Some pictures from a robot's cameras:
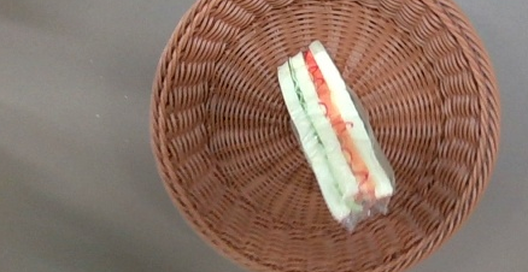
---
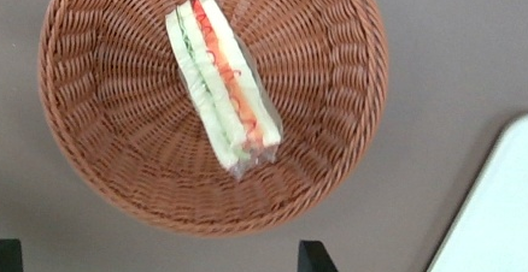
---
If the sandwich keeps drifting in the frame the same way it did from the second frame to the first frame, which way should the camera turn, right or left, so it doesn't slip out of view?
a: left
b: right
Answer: b
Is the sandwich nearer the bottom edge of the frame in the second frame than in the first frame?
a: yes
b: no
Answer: b
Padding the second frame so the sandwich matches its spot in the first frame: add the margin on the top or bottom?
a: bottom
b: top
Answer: b
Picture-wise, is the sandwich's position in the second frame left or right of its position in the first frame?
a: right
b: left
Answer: b
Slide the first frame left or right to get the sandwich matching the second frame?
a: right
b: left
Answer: b
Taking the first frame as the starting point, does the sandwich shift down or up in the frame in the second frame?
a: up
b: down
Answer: a
